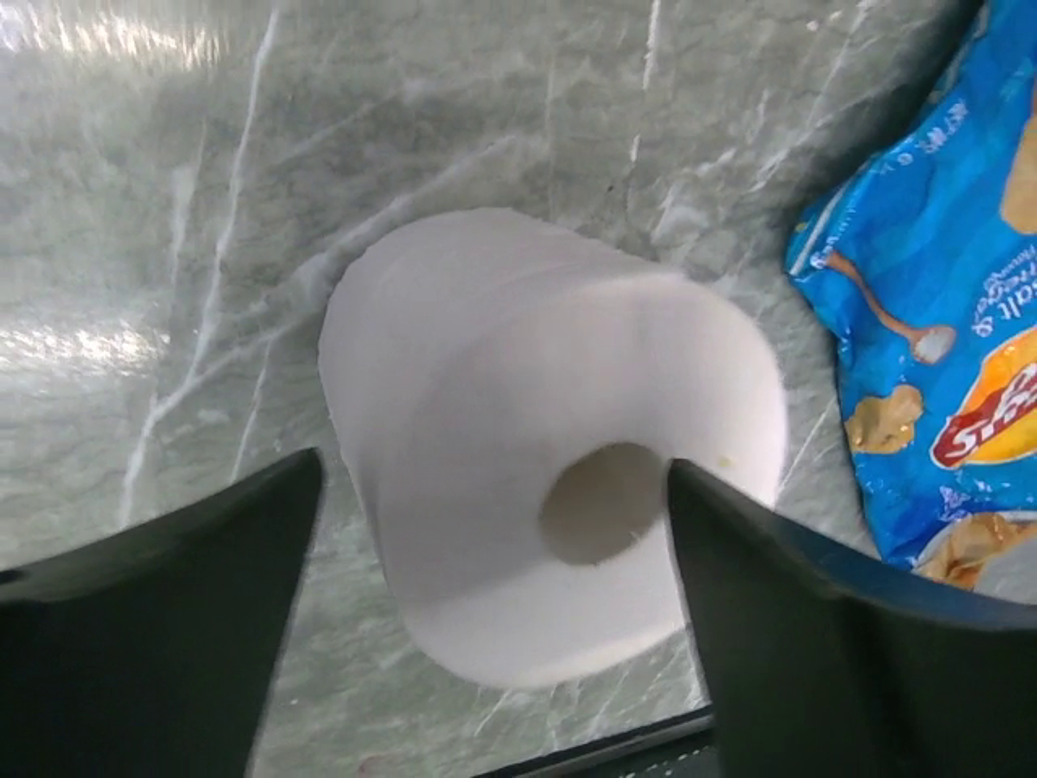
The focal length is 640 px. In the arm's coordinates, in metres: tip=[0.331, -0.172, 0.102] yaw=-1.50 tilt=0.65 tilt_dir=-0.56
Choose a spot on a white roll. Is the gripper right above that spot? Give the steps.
White roll: at (520, 371)
Going straight down, the gripper lands at: (491, 468)
Error right in the picture ~ 0.001 m
Error up in the picture ~ 0.028 m
Picture right, in the arm's axes = (cos(yaw), sin(yaw)) = (cos(-1.50), sin(-1.50)) = (0.071, -0.997)
Picture up, in the arm's axes = (-sin(yaw), cos(yaw)) = (0.997, 0.071)
Move = error right * picture right + error up * picture up = 0.001 * (0.071, -0.997) + 0.028 * (0.997, 0.071) = (0.028, 0.001) m
Target = tip + move = (0.331, -0.172) + (0.028, 0.001) = (0.359, -0.171) m
Length of the move = sqrt(0.028**2 + 0.001**2) = 0.028 m
Lined up (within 0.02 m)? 0.028 >= 0.02, so no
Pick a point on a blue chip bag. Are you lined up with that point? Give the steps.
Blue chip bag: at (913, 260)
Going straight down, the gripper lands at: (491, 468)
Error right in the picture ~ 0.189 m
Error up in the picture ~ 0.032 m
Picture right, in the arm's axes = (cos(yaw), sin(yaw)) = (cos(-1.50), sin(-1.50)) = (0.071, -0.997)
Picture up, in the arm's axes = (-sin(yaw), cos(yaw)) = (0.997, 0.071)
Move = error right * picture right + error up * picture up = 0.189 * (0.071, -0.997) + 0.032 * (0.997, 0.071) = (0.045, -0.186) m
Target = tip + move = (0.331, -0.172) + (0.045, -0.186) = (0.376, -0.358) m
Length of the move = sqrt(0.045**2 + (-0.186)**2) = 0.191 m
Lined up (within 0.02 m)? 0.191 >= 0.02, so no
